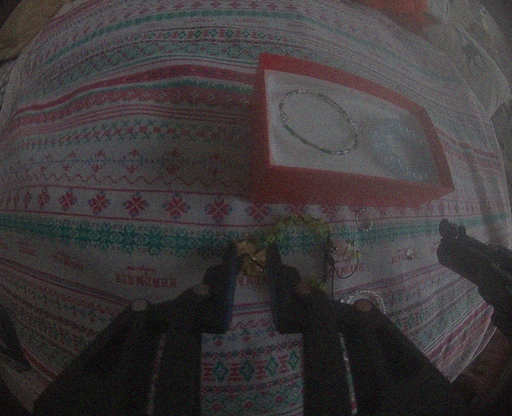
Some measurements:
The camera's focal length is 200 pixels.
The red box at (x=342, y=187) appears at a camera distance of 11.2 cm.
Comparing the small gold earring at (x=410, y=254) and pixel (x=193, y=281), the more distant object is the small gold earring at (x=410, y=254).
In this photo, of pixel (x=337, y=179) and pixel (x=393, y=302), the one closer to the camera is pixel (x=337, y=179).
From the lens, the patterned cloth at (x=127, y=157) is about 12.1 cm away.
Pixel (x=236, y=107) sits 15.8 cm from the camera.
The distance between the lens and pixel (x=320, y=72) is 12.4 cm.
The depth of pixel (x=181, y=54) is 14.5 cm.
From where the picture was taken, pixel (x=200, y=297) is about 7.4 cm away.
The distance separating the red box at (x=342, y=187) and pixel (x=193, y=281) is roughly 10.6 cm.
